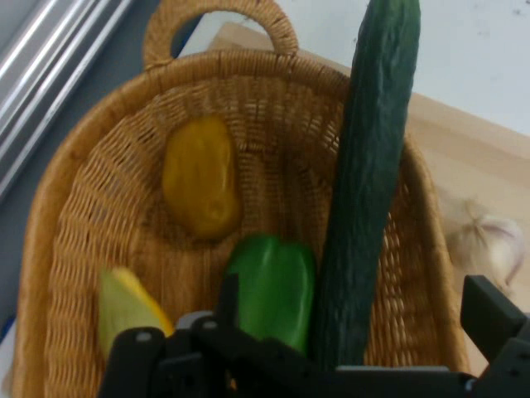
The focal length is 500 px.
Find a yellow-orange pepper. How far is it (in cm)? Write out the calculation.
Pixel: (199, 178)
Opposite edges: (192, 119), (207, 239)
Span in pixels = sqrt((207 - 192)^2 + (239 - 119)^2) = 121 px
Real span ≈ 8.8 cm
Depth = focal length * real span / span in pixels = 500 * 8.8 / 121 = 36.4 cm
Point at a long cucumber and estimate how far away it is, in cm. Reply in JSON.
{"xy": [373, 166], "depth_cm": 29.5}
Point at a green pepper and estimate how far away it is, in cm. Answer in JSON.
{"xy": [268, 291], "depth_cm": 31.1}
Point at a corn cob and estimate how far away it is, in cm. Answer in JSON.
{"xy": [128, 312], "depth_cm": 32.3}
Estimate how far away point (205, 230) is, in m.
0.350
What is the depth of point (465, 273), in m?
0.348
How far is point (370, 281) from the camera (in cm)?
30.0
